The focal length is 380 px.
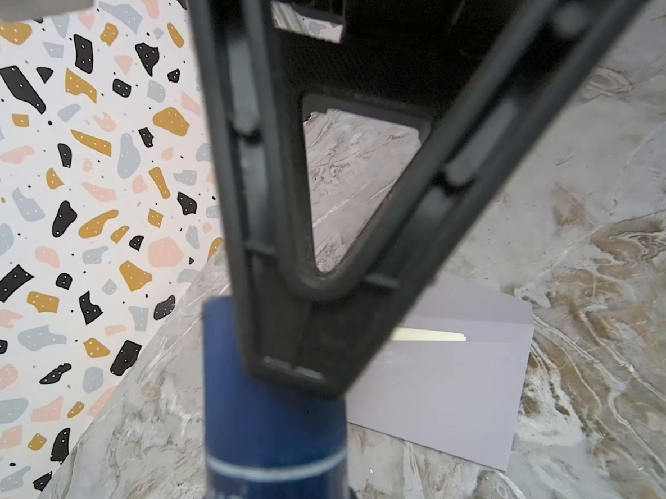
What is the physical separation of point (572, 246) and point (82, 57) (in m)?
0.641

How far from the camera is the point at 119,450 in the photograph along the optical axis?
0.435 m

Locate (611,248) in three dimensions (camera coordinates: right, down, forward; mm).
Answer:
(217, 3, 332)

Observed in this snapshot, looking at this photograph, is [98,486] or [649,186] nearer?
[649,186]

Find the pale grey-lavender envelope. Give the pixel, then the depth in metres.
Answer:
(443, 392), 0.308 metres

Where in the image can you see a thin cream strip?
(429, 334)

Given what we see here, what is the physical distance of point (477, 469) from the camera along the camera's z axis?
0.262 metres

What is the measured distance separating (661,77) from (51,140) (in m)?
0.712

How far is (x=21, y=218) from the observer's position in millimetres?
472

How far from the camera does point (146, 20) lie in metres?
0.604

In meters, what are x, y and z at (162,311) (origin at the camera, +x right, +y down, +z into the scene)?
(-0.301, 0.104, 0.623)

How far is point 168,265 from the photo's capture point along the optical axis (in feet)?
2.076

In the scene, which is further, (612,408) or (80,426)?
(80,426)

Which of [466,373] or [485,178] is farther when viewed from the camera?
[466,373]

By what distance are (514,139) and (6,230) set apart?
2.020ft

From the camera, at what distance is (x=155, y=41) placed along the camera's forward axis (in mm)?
616

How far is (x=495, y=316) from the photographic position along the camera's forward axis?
335 mm

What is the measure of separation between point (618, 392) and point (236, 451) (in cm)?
29.3

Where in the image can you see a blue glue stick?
(274, 455)

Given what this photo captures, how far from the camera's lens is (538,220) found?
0.384 m
